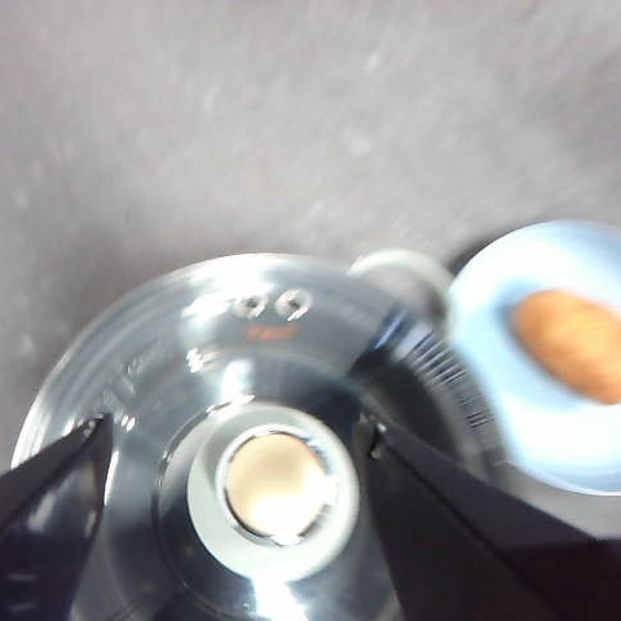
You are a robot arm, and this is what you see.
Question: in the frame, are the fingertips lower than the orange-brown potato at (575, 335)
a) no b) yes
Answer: b)

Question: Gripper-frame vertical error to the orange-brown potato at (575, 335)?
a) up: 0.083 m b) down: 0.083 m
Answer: b)

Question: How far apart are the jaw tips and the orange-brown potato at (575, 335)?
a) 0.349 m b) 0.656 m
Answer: a)

